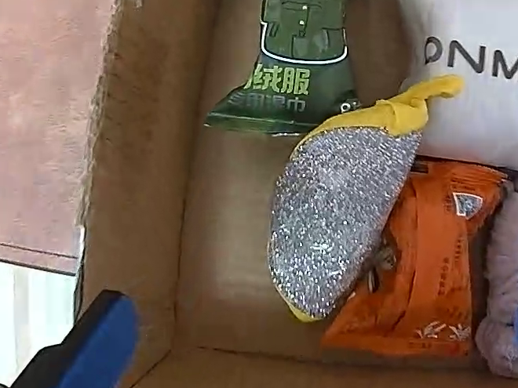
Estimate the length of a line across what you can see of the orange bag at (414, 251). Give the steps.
True size ≈ 10.0 cm
Edges: (394, 355), (433, 160)
Size in the image = √((433 − 394)² + (355 − 160)²) = 199 px
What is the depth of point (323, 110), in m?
0.217
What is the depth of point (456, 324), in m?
0.220
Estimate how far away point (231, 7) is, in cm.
26.4
